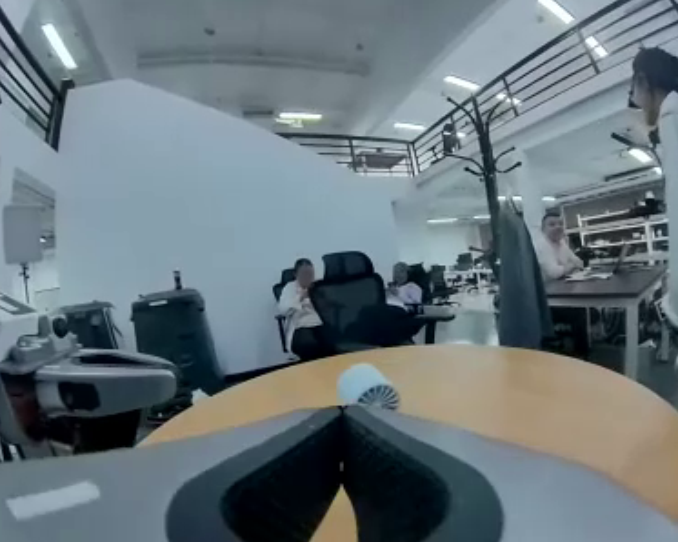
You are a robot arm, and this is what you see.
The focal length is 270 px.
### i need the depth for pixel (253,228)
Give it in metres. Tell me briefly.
The camera sees pixel (253,228) at a depth of 2.61 m.

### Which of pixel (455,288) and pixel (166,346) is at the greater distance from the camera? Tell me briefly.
Of pixel (455,288) and pixel (166,346), the camera is farther from pixel (455,288).

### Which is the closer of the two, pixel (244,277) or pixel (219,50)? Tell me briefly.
In the comparison between pixel (244,277) and pixel (219,50), the closer to the camera is pixel (244,277).

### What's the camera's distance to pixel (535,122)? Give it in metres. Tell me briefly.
From where the picture was taken, pixel (535,122) is about 2.48 m away.

